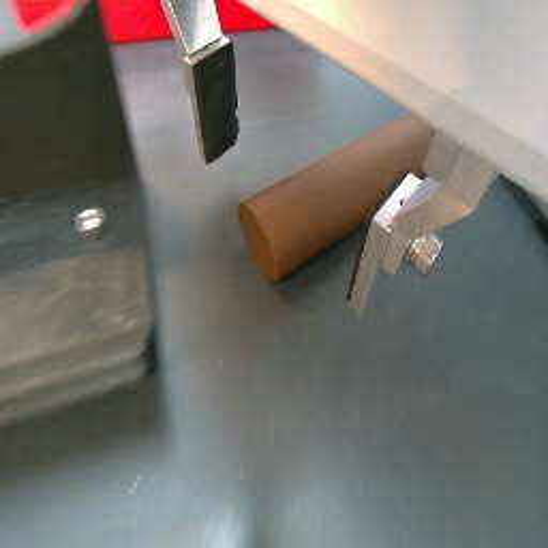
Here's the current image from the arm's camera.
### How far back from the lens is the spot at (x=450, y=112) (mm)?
The camera is 64 millimeters from the spot at (x=450, y=112).

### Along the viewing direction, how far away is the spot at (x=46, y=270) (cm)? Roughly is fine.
14 centimeters from the camera.

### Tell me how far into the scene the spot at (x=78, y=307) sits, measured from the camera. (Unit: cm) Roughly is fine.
About 14 centimeters from the camera.

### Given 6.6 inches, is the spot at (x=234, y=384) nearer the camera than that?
yes

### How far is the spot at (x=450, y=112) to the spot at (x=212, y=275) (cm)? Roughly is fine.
My estimate is 11 centimeters.

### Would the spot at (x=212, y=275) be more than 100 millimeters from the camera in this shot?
yes

